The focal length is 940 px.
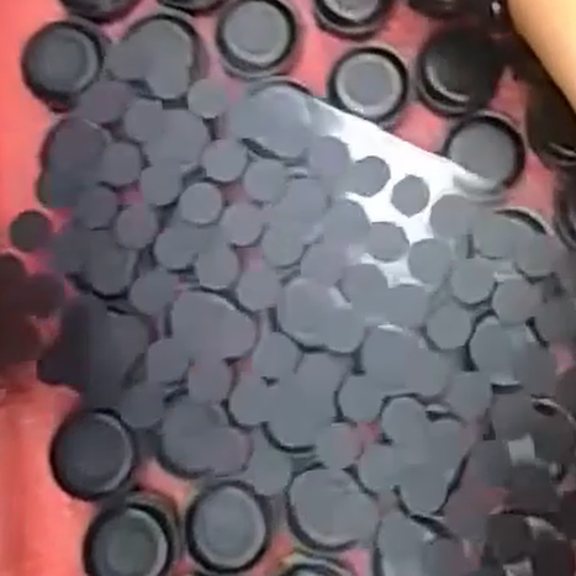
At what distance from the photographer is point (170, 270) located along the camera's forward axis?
1.012 feet

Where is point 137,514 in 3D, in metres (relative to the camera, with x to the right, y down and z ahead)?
(-0.044, 0.068, 0.304)

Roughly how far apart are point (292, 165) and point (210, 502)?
0.352 ft

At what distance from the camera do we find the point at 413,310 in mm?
298

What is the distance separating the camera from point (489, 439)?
29.0cm

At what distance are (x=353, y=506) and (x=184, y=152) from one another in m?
0.124

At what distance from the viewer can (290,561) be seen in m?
0.302

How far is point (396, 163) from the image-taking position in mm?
302

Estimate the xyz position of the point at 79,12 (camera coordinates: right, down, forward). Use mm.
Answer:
(-70, -94, 322)

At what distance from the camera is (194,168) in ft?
1.017

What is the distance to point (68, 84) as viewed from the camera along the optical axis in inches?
12.62

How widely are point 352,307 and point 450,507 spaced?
6.8 cm

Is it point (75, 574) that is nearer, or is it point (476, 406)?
point (476, 406)

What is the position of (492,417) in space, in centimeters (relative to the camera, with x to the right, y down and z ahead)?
(6.3, 4.0, 29.0)

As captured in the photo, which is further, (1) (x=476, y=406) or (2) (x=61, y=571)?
(2) (x=61, y=571)

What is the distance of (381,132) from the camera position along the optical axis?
0.303 metres

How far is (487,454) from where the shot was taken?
290 mm

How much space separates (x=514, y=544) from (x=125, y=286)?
145 millimetres

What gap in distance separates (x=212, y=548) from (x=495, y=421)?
0.309 feet

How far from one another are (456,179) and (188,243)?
0.089m

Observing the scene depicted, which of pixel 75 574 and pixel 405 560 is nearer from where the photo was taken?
pixel 405 560
